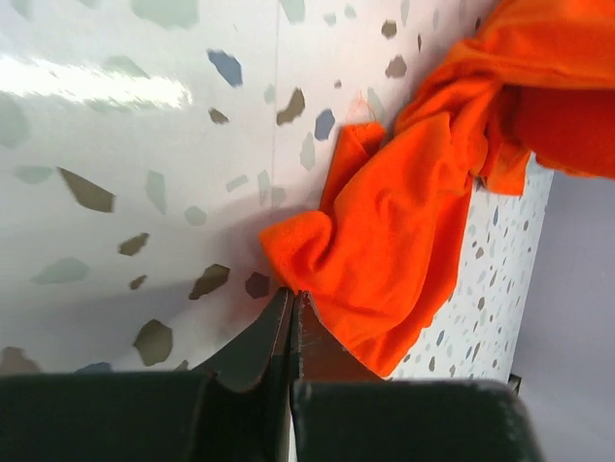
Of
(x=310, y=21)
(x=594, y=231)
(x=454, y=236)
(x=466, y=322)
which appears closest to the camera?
(x=310, y=21)

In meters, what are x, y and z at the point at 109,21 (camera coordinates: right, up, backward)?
(-0.057, 0.060, -0.109)

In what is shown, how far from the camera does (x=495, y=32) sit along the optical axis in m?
0.212

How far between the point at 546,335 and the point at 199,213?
0.640 m

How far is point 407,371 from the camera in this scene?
1.021 ft

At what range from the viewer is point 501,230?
406mm

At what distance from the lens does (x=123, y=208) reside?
0.406 ft

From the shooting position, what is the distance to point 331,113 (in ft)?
0.596

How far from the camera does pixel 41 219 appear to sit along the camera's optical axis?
0.355 feet

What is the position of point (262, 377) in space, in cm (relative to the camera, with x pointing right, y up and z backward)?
(-0.8, -2.6, -6.7)

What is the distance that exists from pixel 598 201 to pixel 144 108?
60.5 centimetres

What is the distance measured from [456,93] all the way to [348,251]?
0.114 meters

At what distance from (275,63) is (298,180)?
0.051 metres

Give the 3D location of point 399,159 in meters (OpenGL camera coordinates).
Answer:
(0.046, 0.036, -0.187)

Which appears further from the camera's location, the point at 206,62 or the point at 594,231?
the point at 594,231

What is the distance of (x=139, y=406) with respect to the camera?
1.26 inches

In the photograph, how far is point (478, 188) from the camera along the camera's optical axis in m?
0.334

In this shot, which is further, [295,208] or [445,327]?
[445,327]

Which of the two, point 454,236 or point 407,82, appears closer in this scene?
point 407,82

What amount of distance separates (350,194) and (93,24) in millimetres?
113

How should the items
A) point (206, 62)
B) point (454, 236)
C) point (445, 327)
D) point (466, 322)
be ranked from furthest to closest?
point (466, 322)
point (445, 327)
point (454, 236)
point (206, 62)

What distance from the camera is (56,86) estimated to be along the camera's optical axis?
0.104m

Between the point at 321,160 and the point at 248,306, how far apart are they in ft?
0.252
